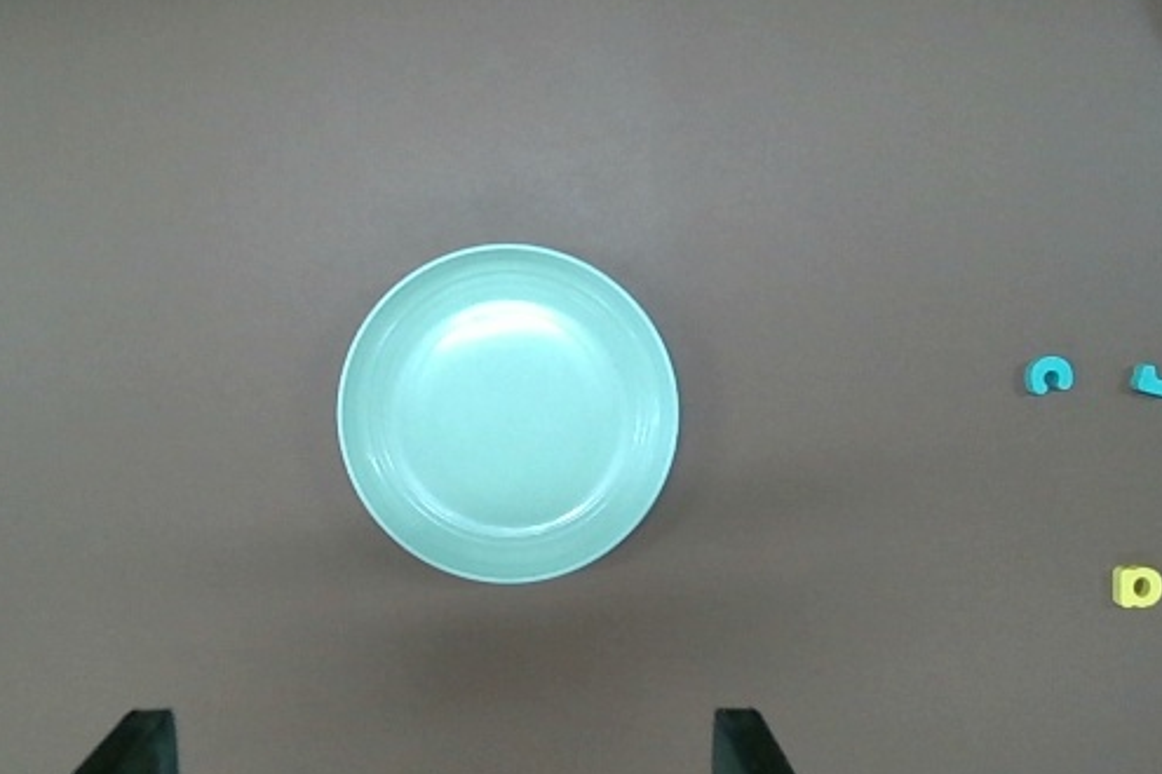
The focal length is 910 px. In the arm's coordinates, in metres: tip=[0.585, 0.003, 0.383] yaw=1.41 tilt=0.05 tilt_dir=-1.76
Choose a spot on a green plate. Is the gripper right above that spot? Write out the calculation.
Green plate: at (510, 399)
Going straight down, the gripper lands at: (519, 434)
Gap right in the image ≈ -0.004 m
Gap up in the image ≈ 0.021 m
Image right, in the arm's axes = (cos(yaw), sin(yaw)) = (cos(1.41), sin(1.41)) = (0.160, 0.987)
Image up, in the arm's axes = (-sin(yaw), cos(yaw)) = (-0.987, 0.160)
Move = gap right × image right + gap up × image up = -0.004 × (0.160, 0.987) + 0.021 × (-0.987, 0.160) = (-0.021, -0.001) m
New position = tip + move = (0.585, 0.003) + (-0.021, -0.001) = (0.564, 0.002) m
Distance to move = √((-0.021)² + (-0.001)²) = 0.021 m
Lined up (within 0.02 m)? 0.021 ≥ 0.02, so no
